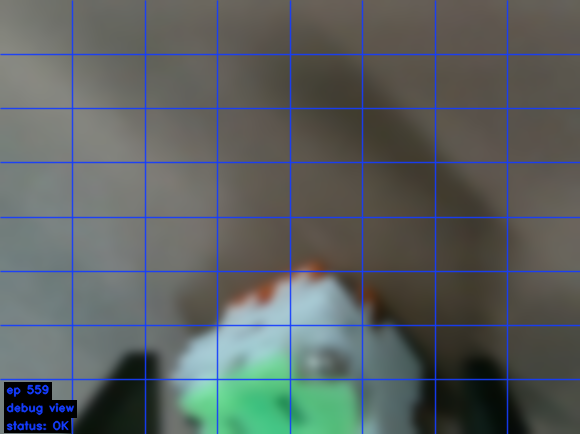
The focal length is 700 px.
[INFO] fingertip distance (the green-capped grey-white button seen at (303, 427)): 3.8 centimeters
